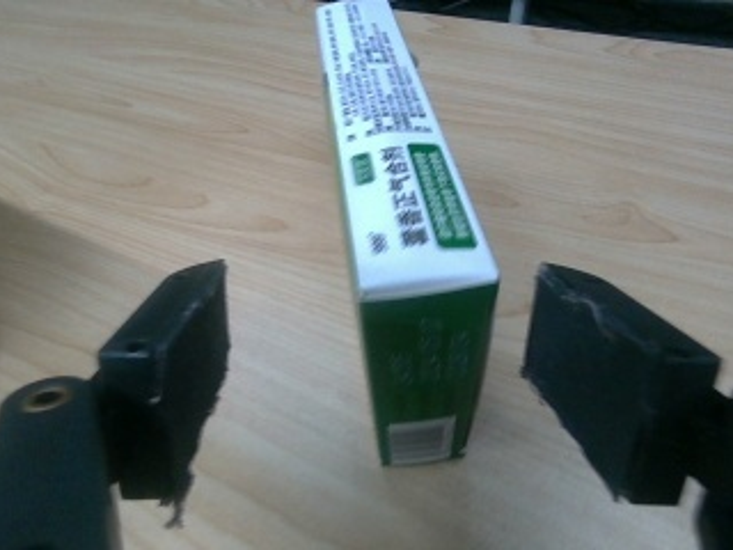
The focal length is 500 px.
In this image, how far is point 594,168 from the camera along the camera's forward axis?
260mm

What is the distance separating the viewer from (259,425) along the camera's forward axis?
17.4 centimetres

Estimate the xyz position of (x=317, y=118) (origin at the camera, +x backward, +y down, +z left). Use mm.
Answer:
(-302, -96, 31)

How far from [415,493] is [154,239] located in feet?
0.550

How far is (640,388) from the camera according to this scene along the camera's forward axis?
73 mm

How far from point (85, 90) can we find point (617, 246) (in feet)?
1.160

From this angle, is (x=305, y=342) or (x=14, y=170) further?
(x=14, y=170)

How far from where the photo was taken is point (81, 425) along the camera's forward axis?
58 mm

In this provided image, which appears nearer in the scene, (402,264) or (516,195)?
(402,264)

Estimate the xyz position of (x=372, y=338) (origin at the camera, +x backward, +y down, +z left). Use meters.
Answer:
(-0.106, 0.013, -0.001)

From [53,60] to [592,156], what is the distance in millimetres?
401

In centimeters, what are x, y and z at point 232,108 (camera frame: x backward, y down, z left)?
(-31.3, -10.7, 8.6)

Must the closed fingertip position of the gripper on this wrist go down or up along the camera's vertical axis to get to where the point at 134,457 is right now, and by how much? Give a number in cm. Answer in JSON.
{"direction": "down", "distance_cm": 1.8}

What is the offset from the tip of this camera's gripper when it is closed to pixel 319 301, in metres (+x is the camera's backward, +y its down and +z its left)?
(-0.097, 0.003, 0.020)

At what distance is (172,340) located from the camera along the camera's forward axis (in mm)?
71

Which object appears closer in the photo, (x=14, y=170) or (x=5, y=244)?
(x=5, y=244)

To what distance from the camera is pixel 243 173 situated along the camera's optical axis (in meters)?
0.269

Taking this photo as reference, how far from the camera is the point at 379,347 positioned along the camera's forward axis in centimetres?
10.8

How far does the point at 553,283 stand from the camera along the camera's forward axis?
0.095m

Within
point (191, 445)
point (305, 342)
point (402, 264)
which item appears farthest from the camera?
point (305, 342)

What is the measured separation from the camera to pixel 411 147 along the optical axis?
4.79 inches

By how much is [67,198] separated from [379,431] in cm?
22.4

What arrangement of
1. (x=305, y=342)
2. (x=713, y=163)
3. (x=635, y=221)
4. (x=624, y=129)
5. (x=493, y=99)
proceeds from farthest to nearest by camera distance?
(x=493, y=99), (x=624, y=129), (x=713, y=163), (x=635, y=221), (x=305, y=342)

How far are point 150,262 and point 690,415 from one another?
21.5 cm

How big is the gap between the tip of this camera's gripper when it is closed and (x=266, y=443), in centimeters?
8.4

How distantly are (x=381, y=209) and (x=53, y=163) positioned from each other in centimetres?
26.5

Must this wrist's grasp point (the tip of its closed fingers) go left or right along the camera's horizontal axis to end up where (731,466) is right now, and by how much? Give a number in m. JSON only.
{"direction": "right", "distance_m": 0.046}
